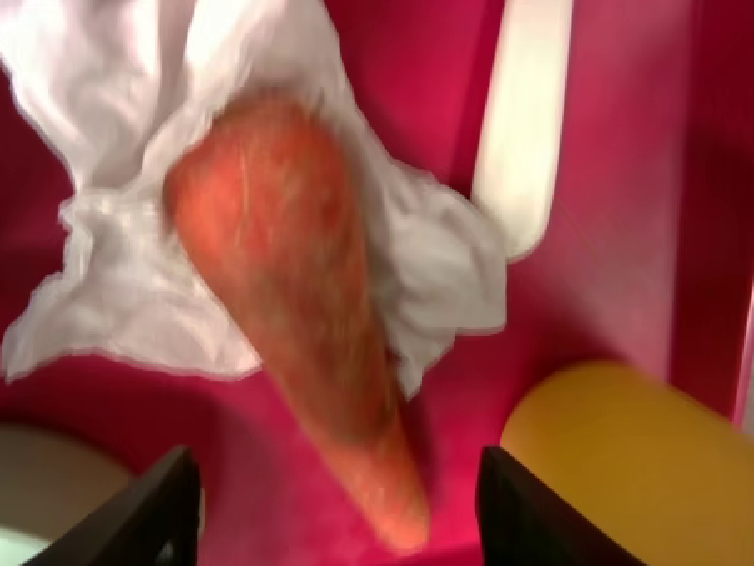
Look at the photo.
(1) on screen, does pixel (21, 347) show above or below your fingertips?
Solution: above
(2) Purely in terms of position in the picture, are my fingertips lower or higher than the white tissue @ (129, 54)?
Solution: lower
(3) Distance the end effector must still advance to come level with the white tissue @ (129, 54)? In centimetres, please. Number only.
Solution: 2.7
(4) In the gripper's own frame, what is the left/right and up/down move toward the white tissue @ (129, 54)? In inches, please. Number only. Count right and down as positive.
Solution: (-1.4, -2.6)
